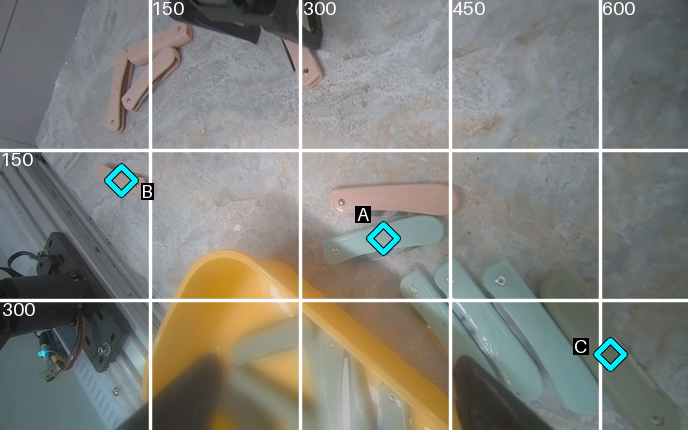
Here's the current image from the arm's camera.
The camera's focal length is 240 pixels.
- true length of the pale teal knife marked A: 3.9 inches.
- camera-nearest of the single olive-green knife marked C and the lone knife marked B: The single olive-green knife.
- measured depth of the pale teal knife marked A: 7.7 inches.
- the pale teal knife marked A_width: 1.0 inches.
